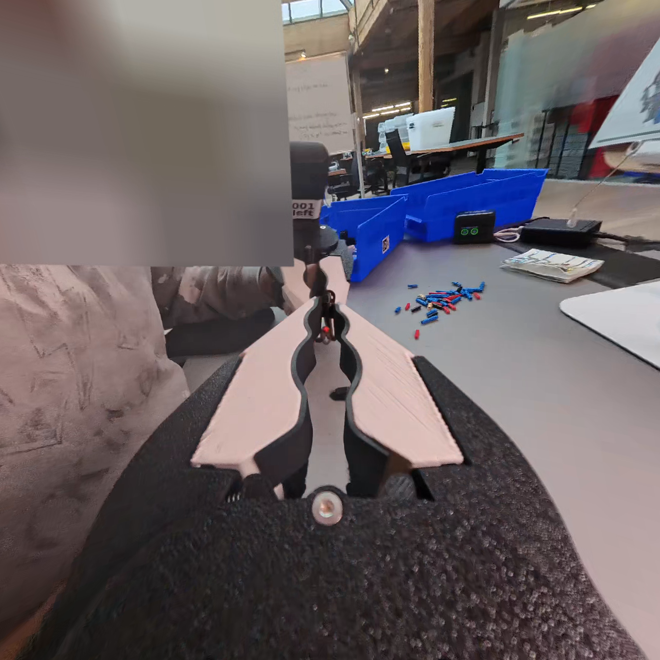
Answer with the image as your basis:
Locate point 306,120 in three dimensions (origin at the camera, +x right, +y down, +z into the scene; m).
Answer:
(-0.183, -1.631, 2.156)

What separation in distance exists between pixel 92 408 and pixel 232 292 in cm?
20.7

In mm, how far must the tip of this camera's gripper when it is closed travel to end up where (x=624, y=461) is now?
227

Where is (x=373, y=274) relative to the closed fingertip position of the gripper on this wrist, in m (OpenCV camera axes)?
(0.084, -0.093, 0.388)

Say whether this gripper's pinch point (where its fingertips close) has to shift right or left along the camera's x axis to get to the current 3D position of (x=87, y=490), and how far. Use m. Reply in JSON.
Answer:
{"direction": "left", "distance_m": 0.172}

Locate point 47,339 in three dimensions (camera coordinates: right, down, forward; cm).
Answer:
(-19.7, 0.7, 19.3)

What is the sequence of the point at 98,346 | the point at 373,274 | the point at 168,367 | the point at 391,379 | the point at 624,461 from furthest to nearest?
the point at 373,274, the point at 168,367, the point at 98,346, the point at 624,461, the point at 391,379

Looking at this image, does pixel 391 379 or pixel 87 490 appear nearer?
pixel 391 379

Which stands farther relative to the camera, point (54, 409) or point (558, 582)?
point (54, 409)

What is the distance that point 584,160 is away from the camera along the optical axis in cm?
397.6

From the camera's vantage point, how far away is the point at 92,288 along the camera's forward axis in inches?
9.18

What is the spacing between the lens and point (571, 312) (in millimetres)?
328

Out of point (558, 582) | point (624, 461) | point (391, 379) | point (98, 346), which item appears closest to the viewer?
point (558, 582)

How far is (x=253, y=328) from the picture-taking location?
41.4 cm

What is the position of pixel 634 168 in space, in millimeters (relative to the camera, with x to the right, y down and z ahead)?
(300, -159, 273)

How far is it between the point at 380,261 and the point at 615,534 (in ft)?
1.652

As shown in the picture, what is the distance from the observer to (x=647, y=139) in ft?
0.811

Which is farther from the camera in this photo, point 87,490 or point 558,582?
point 87,490

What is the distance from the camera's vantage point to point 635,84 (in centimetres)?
28.2

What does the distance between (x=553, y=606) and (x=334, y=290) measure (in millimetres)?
232

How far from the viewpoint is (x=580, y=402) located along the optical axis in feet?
0.755

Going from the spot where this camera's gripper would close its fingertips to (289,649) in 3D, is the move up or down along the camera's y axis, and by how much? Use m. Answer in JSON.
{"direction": "down", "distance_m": 0.057}

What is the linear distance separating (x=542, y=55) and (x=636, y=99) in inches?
237.96

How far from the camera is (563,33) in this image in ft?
12.216

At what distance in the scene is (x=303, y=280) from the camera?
26.8 cm

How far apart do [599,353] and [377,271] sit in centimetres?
36.1

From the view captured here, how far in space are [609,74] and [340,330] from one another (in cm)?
561.1
